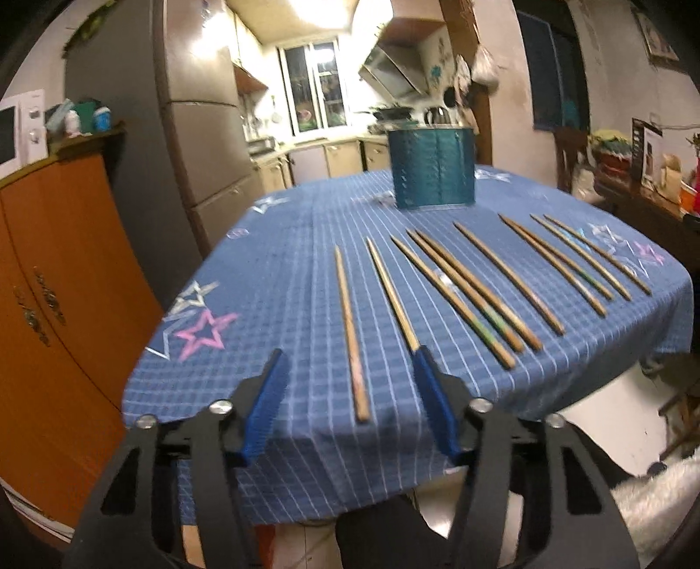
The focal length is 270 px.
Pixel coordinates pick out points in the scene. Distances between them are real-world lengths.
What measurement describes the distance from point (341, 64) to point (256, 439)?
3876 mm

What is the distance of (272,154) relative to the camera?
2085mm

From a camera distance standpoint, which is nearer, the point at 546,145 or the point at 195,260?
the point at 195,260

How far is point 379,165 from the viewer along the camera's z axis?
1893mm

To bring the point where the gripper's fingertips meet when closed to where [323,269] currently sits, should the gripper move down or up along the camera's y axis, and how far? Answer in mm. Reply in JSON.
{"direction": "up", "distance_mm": 57}

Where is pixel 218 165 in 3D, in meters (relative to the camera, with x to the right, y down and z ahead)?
(-0.479, -0.451, 0.818)

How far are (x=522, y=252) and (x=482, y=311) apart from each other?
0.133m

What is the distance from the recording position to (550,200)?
416 millimetres

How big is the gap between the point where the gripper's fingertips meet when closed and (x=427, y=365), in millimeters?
43

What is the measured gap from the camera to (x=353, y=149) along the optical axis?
2.712m

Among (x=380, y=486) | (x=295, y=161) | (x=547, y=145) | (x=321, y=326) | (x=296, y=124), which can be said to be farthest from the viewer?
(x=296, y=124)

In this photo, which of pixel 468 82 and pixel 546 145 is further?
pixel 546 145

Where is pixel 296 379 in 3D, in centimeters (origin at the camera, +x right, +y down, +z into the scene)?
(-3.7, 6.1, 17.2)

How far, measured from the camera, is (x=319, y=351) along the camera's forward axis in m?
0.193

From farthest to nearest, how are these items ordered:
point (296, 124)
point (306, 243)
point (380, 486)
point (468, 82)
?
point (296, 124) → point (468, 82) → point (306, 243) → point (380, 486)

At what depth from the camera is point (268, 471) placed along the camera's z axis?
0.137 m

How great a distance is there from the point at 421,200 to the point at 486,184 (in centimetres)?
25.9

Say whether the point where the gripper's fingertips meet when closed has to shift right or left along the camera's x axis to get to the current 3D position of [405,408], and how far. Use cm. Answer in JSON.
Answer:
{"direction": "right", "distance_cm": 3.2}

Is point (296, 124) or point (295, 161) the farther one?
point (296, 124)

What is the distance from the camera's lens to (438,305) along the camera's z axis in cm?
21.5

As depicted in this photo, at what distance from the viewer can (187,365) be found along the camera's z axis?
0.639 feet

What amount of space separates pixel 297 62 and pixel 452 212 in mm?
3616

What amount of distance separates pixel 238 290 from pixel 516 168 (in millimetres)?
1705

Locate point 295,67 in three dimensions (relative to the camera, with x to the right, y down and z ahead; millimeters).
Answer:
(-712, -2881, 2538)

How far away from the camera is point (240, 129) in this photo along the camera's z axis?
997mm

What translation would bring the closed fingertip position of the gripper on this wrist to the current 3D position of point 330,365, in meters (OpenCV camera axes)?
(-0.013, 0.018, 0.049)

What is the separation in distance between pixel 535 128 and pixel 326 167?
2.230 metres
